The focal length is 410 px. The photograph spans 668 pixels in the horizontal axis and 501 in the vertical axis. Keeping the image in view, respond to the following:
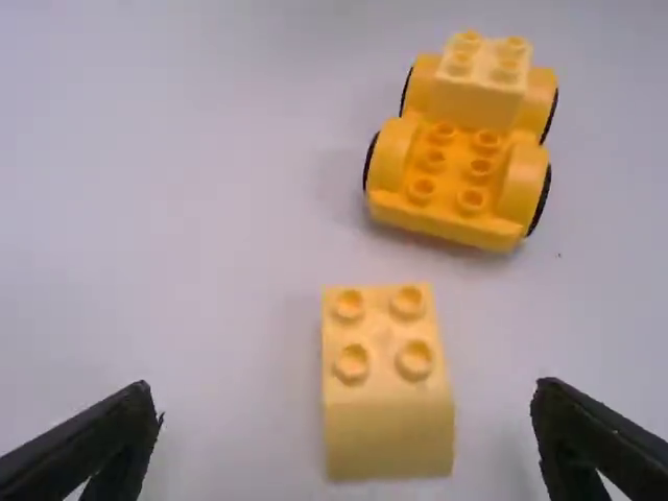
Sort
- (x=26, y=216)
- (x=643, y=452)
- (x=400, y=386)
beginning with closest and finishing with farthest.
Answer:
(x=643, y=452)
(x=400, y=386)
(x=26, y=216)

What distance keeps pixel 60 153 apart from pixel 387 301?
0.582 feet

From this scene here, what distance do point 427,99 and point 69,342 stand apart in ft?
0.515

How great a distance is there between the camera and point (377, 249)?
0.152 metres

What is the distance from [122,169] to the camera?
0.183 meters

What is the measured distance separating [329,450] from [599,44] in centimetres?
25.7

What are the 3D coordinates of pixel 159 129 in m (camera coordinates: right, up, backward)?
(-0.090, 0.061, -0.198)

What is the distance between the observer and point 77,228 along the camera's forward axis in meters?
0.163

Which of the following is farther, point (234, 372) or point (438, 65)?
point (438, 65)

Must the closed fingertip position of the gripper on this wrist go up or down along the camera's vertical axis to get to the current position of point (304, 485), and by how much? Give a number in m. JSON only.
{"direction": "down", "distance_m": 0.027}

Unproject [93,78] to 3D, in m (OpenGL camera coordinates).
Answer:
(-0.141, 0.099, -0.228)

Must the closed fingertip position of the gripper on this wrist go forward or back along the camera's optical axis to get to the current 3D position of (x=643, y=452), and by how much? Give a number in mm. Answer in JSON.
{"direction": "back", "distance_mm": 34}

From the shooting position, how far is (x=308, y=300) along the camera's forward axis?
14.1cm

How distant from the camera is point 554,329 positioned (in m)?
0.131

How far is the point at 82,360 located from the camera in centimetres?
13.0

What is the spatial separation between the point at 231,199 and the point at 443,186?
8.6 cm

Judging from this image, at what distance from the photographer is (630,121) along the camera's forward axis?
0.188m

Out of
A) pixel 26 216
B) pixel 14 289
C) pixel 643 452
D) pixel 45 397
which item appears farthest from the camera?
pixel 26 216

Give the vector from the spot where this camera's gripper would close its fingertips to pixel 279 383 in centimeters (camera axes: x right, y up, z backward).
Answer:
(-2.0, -0.5, -2.9)

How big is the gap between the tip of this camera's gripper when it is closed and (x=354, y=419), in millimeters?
5

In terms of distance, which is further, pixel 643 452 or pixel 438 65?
pixel 438 65

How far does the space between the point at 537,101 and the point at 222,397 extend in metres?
0.149

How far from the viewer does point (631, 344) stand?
12.7 centimetres

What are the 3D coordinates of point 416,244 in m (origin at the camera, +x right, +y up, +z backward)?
(0.028, 0.004, -0.152)

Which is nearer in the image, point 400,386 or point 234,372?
point 400,386

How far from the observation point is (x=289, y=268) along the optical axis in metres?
0.148
